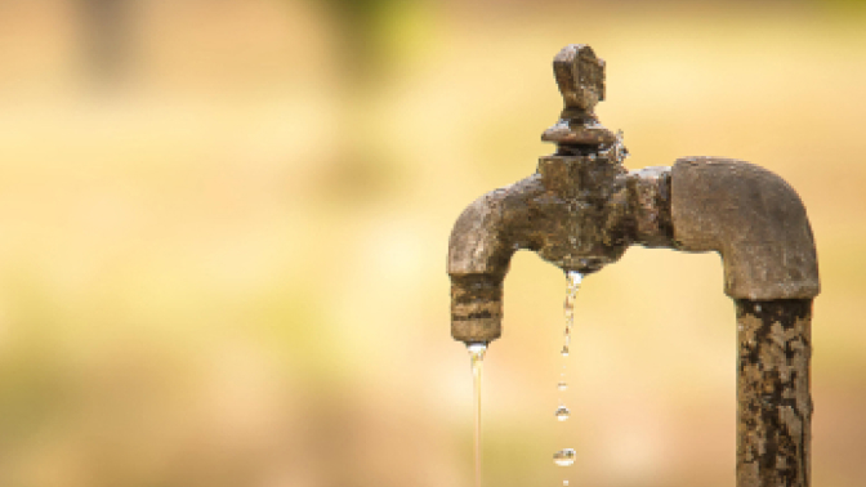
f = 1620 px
The estimated length of the pipe fitting at [745, 227] is 5.5 cm.
Measured across, the tap handle comes to 1.4 cm.
In camera coordinates, the tap handle has a depth of 47.4 cm.
Measured point to point, the tap handle at [580, 77] and the pipe fitting at [745, 227] are 6.5 cm apart.
The photo places the pipe fitting at [745, 227] at a depth of 46.0 cm.
